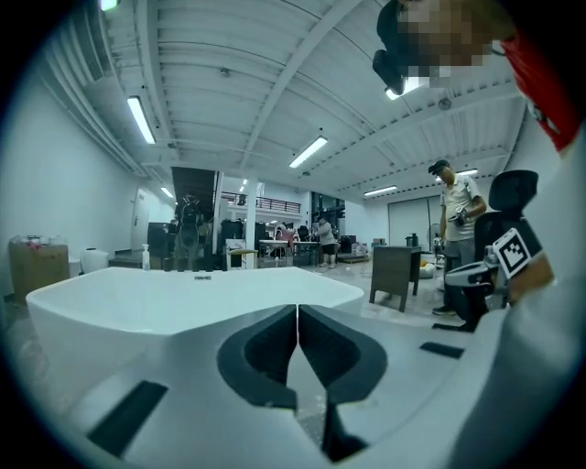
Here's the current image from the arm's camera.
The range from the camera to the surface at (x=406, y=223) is 15.0 ft.
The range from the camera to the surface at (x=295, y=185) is 14.0 ft.
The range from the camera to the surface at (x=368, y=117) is 5.7 ft.
